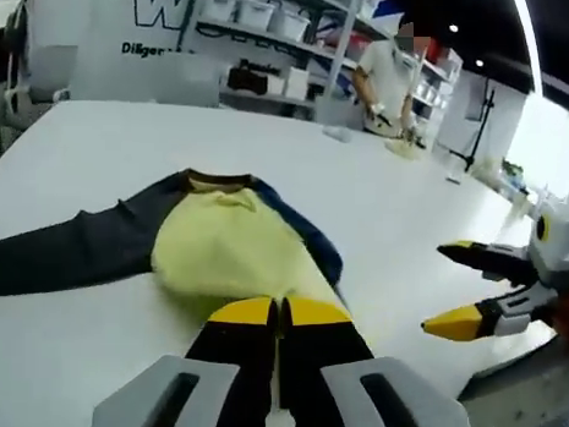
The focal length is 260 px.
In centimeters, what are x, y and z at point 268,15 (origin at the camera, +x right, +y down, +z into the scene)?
(-13.1, -162.5, 169.0)

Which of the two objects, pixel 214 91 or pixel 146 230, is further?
pixel 214 91

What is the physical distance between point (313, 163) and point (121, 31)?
2.353 m

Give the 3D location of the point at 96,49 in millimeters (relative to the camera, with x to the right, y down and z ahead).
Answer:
(-1769, -1447, 1561)

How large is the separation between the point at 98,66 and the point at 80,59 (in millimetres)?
224

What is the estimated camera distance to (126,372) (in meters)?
0.171

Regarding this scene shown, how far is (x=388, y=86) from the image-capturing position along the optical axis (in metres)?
1.445

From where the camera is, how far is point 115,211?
0.337m

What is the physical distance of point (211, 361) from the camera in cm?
6.7

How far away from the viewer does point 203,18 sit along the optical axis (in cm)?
148.7

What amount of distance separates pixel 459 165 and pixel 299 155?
5.434 feet

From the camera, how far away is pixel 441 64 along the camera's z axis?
365.2cm

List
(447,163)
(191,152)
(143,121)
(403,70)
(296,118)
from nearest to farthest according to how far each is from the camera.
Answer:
(191,152)
(143,121)
(403,70)
(447,163)
(296,118)

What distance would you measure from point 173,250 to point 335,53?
2577mm

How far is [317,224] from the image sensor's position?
1.566ft

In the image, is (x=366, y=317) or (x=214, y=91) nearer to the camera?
(x=366, y=317)

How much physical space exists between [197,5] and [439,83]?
14.380ft

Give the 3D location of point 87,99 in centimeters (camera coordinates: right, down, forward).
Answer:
(-192.1, -102.9, 179.4)

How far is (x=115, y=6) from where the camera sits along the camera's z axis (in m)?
1.406

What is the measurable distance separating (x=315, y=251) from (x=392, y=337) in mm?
166

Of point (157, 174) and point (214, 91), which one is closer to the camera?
point (157, 174)

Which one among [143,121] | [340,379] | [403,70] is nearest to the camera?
[340,379]

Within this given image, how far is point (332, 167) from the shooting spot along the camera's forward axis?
776 mm
